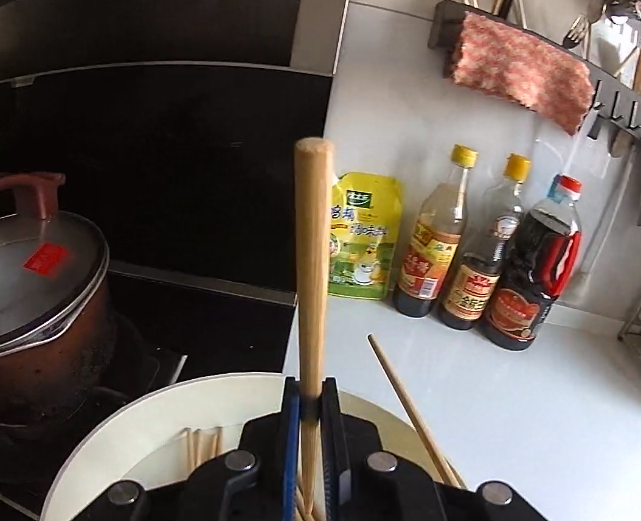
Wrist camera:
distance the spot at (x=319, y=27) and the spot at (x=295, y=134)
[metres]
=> Estimated: 0.129 metres.
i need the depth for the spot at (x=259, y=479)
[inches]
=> Roughly 2.8 inches from the viewpoint.
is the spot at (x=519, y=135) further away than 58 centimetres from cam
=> No
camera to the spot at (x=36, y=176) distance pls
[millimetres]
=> Around 230 millimetres.
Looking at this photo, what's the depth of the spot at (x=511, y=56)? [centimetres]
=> 31.8 centimetres or so.
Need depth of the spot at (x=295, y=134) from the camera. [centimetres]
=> The camera is 40.7 centimetres from the spot at (x=295, y=134).
